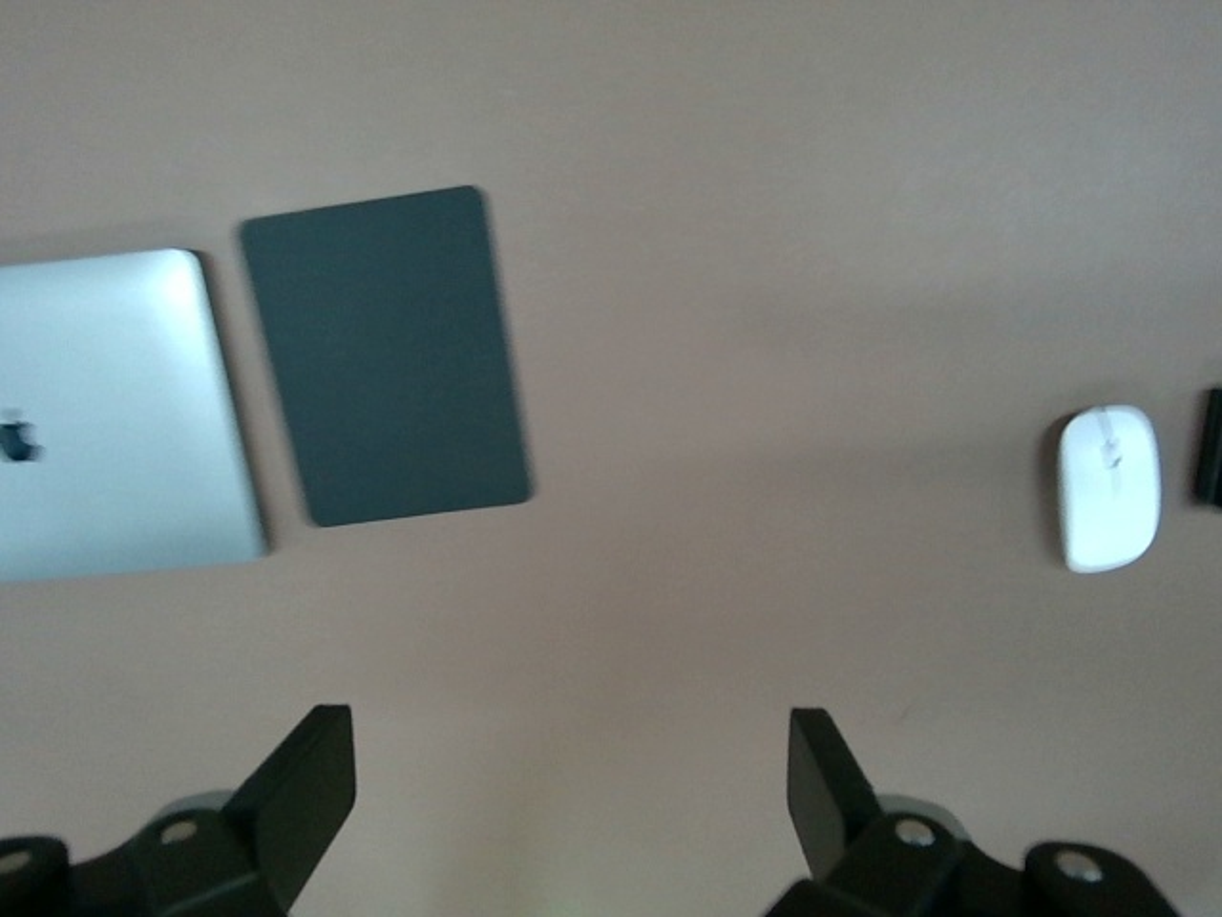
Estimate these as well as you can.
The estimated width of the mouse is 6 centimeters.
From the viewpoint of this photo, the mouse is 48 centimeters away.
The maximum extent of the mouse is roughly 11 centimeters.
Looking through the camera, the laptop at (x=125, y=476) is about 50 centimeters away.
